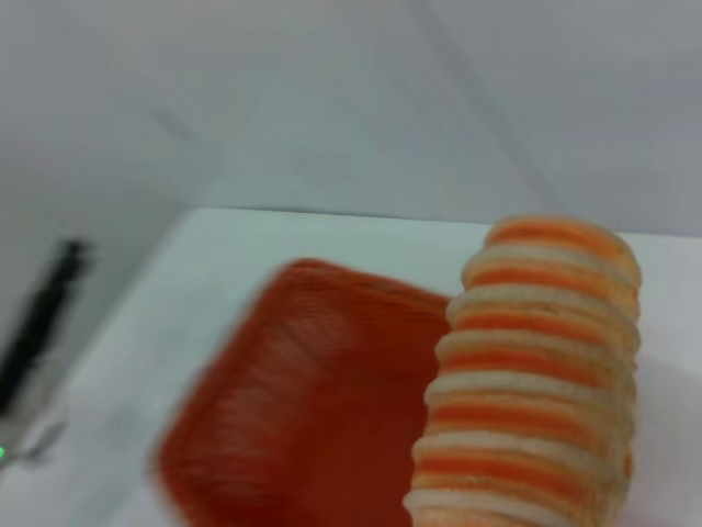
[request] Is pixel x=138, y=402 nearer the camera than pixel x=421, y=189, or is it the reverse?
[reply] pixel x=421, y=189
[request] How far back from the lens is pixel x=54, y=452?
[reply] roughly 763 mm
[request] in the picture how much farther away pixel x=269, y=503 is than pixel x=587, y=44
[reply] roughly 163 mm
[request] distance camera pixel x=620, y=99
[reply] roughly 382 mm
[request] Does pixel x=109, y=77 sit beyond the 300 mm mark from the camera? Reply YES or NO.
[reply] YES
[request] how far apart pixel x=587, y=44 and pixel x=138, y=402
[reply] roughly 576 mm
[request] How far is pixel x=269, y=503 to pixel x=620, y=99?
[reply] roughly 382 mm
